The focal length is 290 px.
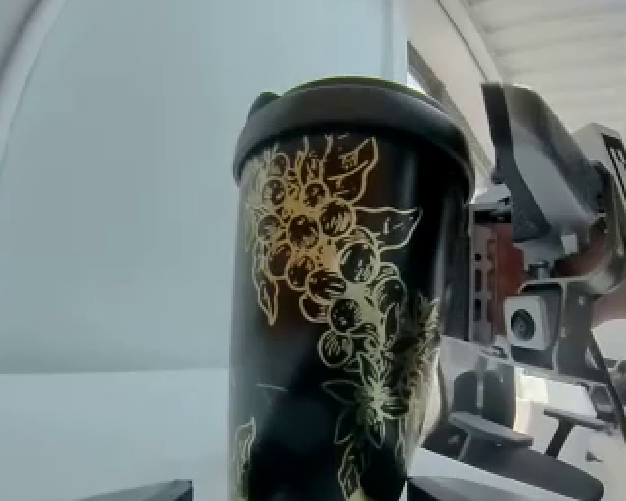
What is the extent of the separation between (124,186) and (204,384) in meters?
0.351

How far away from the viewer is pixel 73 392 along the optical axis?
0.872 feet

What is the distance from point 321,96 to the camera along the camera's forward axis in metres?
0.093

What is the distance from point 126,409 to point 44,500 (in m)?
0.181

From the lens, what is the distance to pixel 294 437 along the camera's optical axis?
75mm

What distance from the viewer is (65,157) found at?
0.391m

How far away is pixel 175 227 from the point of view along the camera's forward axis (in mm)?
508

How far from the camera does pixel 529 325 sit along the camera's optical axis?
0.143 metres

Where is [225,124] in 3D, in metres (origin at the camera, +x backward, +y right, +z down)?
(-0.598, -0.170, -0.262)

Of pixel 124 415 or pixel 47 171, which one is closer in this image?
pixel 124 415

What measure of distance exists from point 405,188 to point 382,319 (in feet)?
0.128

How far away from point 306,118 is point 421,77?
2.387 meters

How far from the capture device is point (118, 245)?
0.437 meters

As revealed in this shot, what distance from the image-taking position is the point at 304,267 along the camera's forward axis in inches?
2.76

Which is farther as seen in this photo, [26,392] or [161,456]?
[26,392]

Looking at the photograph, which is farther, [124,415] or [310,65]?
[310,65]

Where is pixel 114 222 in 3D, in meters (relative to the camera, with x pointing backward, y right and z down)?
(-0.436, -0.318, -0.062)
